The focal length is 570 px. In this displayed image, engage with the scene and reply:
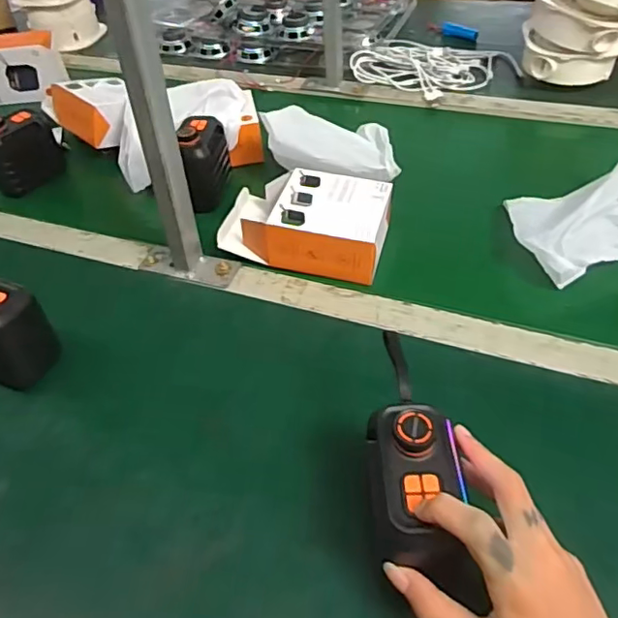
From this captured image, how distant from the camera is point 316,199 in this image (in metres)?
0.587

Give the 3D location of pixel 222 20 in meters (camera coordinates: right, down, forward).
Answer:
(-0.160, -0.533, 0.972)

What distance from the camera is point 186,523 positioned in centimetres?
43.4

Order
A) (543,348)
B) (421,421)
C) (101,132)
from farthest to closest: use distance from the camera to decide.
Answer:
(101,132) > (543,348) > (421,421)

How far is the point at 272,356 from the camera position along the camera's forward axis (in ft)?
1.724

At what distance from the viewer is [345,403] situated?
1.555 feet

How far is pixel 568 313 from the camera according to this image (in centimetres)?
61.5

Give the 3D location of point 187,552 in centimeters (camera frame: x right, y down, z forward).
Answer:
(-8.5, 16.4, 42.1)

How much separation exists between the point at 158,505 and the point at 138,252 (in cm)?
30.1

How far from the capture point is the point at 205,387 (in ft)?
1.664

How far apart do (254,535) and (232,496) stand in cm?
3.4

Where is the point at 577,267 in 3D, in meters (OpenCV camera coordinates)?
(0.262, -0.044, 0.553)

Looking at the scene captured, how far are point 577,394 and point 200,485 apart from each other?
30.9 centimetres

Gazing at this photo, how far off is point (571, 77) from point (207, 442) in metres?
0.726

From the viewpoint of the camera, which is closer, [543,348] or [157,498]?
[157,498]

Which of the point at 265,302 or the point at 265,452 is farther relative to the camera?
the point at 265,302

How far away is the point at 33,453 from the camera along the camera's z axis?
0.481 meters

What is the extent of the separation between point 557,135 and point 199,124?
55.8cm

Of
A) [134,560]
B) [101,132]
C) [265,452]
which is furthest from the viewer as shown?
[101,132]

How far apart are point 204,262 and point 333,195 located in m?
0.161

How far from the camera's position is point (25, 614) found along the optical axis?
39.6 centimetres

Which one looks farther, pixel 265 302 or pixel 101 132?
pixel 101 132

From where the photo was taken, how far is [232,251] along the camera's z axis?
61.7 centimetres
